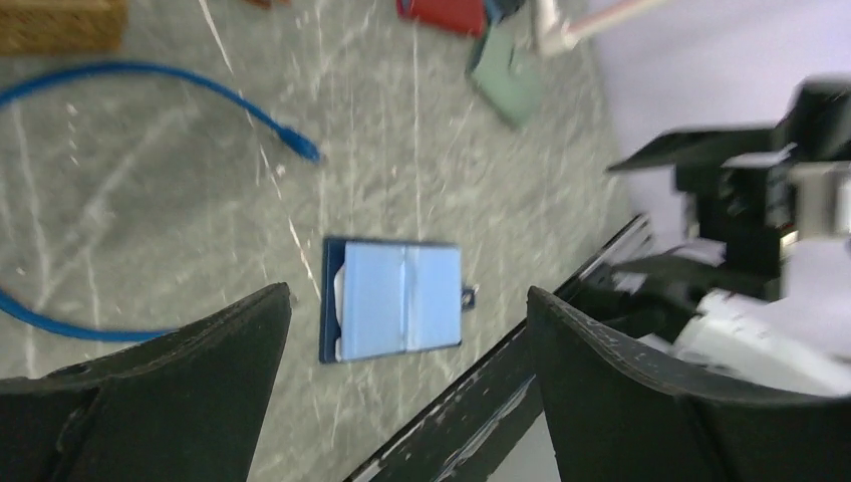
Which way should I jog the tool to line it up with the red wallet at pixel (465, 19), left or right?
Right, as far as I can tell.

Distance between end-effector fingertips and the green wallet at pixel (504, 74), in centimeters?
I'd put it at 41.7 centimeters.

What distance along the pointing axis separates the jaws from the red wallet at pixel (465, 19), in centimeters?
That'd be 38.5 centimeters.

